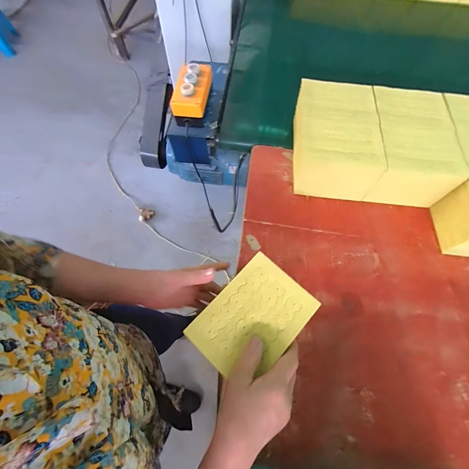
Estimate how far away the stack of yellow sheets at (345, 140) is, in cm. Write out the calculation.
Edges: (339, 82), (339, 199)
Real size ≈ 26.9 cm
Size in pixels = 199 - 82 = 117 px
Focal length ≈ 240 px
Depth = focal length · real size / size in pixels = 240 · 26.9 / 117 = 55.2 cm
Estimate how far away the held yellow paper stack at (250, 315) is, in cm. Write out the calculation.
Edges: (296, 282), (215, 368)
Real size ≈ 16.5 cm
Size in pixels = √((296 - 215)² + (368 - 282)²) = 118 px
Depth = focal length · real size / size in pixels = 240 · 16.5 / 118 = 33.6 cm
